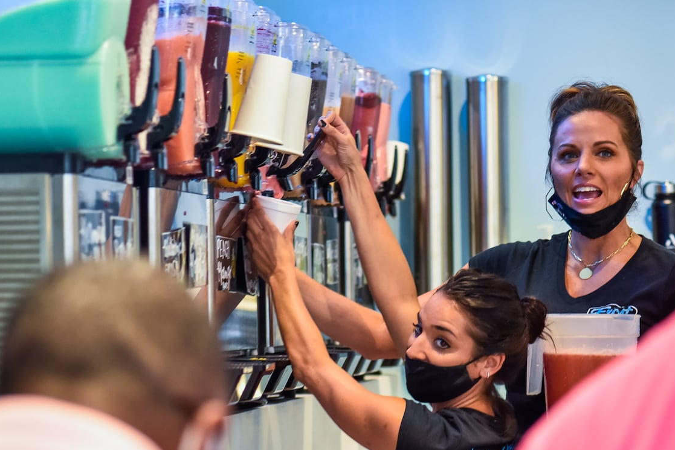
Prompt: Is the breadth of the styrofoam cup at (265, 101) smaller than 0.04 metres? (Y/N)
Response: N

